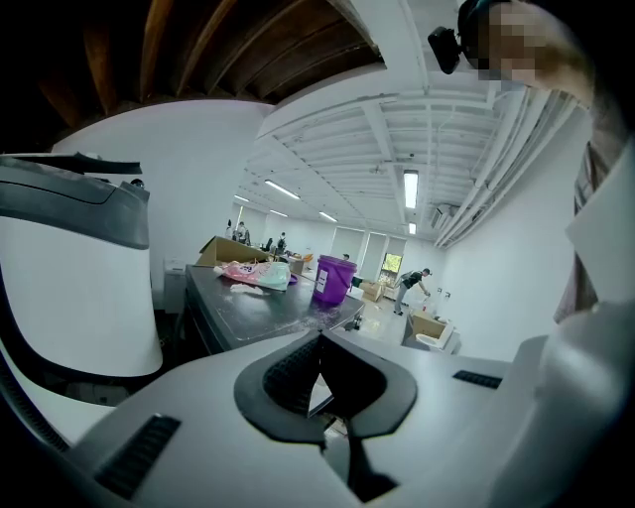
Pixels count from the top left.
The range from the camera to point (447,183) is 1.773 meters.
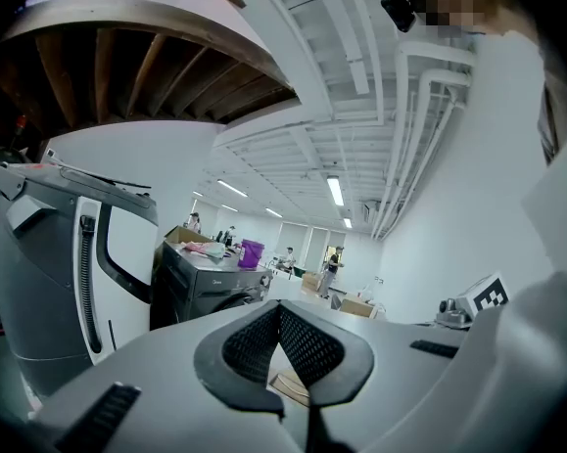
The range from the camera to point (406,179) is 1.766 meters.
